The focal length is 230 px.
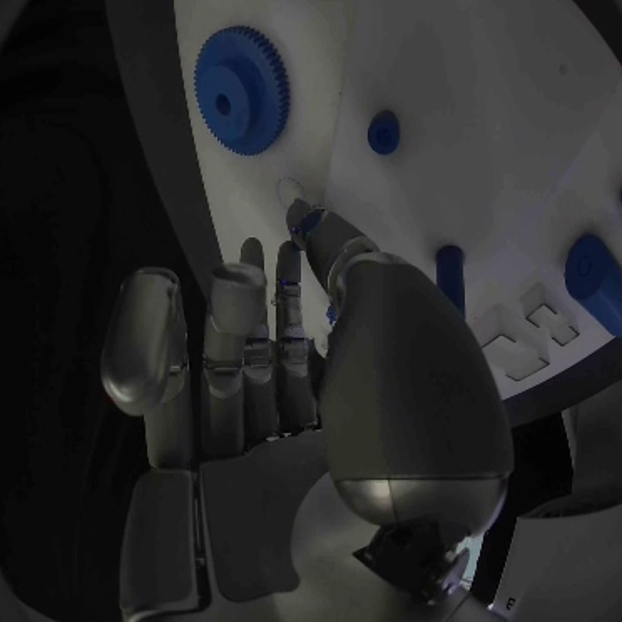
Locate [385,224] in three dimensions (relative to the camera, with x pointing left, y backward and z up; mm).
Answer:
(-44, -123, 40)

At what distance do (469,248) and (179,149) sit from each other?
23.0cm

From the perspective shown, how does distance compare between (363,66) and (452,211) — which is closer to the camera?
(363,66)

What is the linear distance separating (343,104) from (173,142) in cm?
16.2

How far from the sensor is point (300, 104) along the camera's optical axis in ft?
0.336

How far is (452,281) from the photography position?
0.103m

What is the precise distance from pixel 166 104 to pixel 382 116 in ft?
0.558

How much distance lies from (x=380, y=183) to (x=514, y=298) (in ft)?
0.417

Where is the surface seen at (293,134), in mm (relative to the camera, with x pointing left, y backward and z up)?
(11, -118, 85)

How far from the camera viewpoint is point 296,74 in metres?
0.091

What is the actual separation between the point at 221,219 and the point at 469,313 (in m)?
0.234

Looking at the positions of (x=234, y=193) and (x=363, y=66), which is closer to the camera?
(x=363, y=66)

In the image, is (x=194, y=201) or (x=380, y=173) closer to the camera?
(x=380, y=173)

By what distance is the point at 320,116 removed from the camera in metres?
0.104

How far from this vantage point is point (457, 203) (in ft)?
0.308

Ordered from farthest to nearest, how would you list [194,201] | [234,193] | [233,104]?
[194,201]
[234,193]
[233,104]

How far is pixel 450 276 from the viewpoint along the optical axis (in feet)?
0.342

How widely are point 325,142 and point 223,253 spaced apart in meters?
0.169

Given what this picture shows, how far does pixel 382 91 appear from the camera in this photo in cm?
7.4

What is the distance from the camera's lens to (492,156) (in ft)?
0.230

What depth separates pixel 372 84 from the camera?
74 millimetres

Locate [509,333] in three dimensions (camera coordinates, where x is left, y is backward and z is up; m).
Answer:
(-0.150, -0.129, -0.015)

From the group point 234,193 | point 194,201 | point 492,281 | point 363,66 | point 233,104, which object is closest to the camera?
point 363,66
